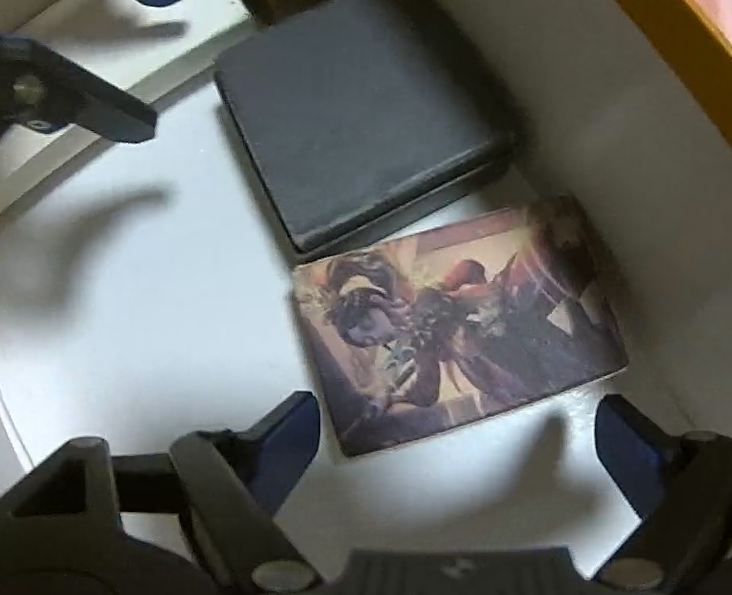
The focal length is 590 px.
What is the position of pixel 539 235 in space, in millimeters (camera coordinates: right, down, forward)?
(51, -19, 170)

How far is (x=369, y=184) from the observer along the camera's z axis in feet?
0.55

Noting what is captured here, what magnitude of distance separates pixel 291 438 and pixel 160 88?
139 millimetres

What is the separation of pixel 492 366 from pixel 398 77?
0.09 metres

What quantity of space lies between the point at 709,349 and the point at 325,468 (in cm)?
12.1

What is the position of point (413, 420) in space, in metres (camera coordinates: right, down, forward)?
(0.013, 0.034, 0.163)

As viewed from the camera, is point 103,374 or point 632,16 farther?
point 103,374

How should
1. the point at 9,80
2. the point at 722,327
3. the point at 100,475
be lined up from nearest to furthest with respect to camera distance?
the point at 100,475 → the point at 9,80 → the point at 722,327

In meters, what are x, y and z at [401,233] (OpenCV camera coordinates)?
(0.011, -0.020, 0.188)

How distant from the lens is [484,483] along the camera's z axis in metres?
0.18

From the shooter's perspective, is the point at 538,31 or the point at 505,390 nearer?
the point at 538,31

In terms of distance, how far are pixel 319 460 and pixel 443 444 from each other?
3.9 cm

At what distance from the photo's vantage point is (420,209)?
0.18 m

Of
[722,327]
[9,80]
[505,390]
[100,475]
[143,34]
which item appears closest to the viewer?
[100,475]

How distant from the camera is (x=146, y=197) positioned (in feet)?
0.66

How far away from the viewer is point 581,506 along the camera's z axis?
175 millimetres

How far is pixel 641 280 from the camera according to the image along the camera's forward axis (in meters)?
0.16

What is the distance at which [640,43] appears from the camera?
0.341 feet

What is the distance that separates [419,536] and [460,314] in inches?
2.86

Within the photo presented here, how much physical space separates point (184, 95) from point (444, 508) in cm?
17.1

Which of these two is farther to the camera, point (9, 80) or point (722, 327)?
point (722, 327)

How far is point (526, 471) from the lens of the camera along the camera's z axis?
179 mm

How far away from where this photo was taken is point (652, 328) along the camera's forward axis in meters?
0.17
